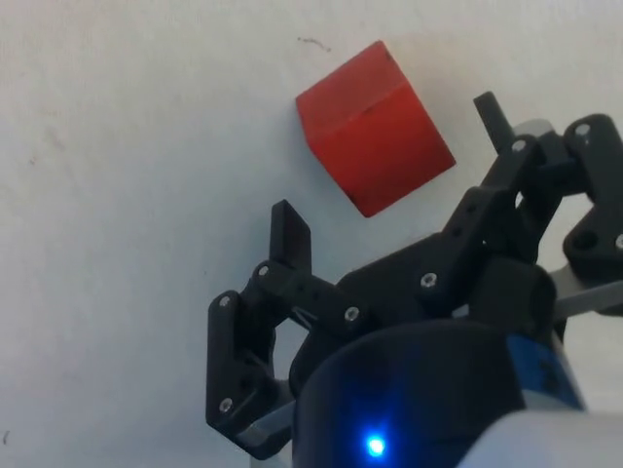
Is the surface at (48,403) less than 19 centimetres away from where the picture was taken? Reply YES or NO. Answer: NO.
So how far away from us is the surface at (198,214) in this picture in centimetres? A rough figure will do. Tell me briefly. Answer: Depth: 32 centimetres.
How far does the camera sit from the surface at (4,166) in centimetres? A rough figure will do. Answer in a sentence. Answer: I'd say 29 centimetres.
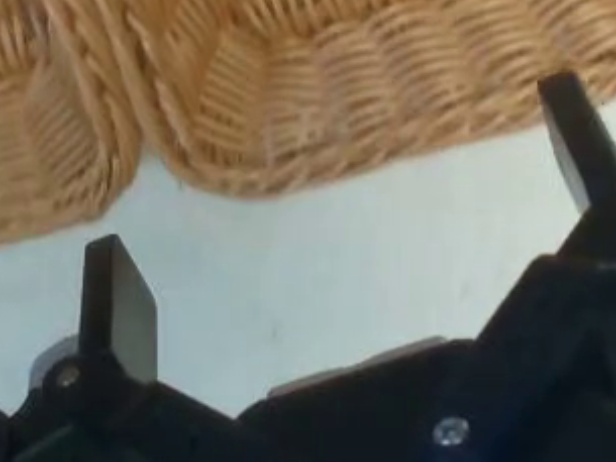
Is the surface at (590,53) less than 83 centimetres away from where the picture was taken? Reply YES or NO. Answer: YES.
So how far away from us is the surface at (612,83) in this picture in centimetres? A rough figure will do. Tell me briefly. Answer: Depth: 40 centimetres.
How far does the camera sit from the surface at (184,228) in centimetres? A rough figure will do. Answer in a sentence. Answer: I'd say 50 centimetres.
